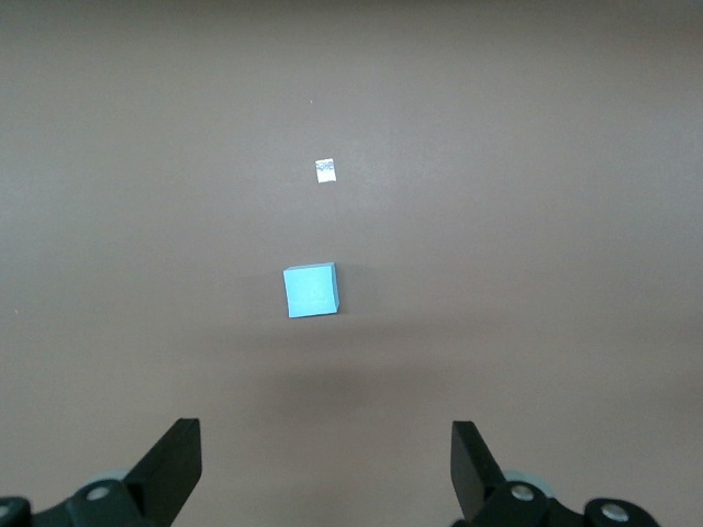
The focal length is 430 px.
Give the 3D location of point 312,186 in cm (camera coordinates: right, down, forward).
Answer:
(-5.7, -11.1, 57.5)

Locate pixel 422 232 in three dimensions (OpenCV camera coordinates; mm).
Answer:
(92, -49, 582)

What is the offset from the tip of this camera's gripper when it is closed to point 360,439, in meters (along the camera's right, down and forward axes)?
(0.019, 0.186, 0.450)

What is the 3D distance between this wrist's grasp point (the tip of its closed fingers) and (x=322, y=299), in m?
0.380

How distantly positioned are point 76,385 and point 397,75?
0.625 metres

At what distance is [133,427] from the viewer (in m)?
0.614

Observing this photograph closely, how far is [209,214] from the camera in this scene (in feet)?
1.901

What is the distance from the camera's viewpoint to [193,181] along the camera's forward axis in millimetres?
574

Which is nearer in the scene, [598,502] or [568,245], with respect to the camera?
[598,502]

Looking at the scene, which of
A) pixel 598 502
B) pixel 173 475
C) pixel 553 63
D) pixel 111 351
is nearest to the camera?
pixel 598 502

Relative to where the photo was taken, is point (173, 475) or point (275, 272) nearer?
point (173, 475)

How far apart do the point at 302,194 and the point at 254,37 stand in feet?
0.697

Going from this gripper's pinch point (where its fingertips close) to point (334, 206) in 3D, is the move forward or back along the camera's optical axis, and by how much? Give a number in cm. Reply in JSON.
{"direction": "forward", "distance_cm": 41.4}

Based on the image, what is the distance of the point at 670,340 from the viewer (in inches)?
23.58

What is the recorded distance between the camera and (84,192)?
0.577 metres

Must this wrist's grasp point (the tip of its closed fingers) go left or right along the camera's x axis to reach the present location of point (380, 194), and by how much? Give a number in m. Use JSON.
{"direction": "right", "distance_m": 0.045}

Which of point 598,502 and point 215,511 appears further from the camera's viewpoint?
point 215,511

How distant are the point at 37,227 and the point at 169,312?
0.701 feet

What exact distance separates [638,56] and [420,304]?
435mm

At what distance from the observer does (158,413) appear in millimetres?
611

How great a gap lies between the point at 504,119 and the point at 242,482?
634mm

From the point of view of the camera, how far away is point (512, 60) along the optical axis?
0.555 meters

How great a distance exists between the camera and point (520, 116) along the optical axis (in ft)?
1.849

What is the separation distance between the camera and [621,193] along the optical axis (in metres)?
0.575

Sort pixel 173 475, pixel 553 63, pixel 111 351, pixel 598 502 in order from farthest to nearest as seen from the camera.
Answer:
pixel 111 351, pixel 553 63, pixel 173 475, pixel 598 502

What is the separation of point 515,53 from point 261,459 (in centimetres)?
66.4

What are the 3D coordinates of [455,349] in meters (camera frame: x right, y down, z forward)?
(0.141, 0.115, 0.600)
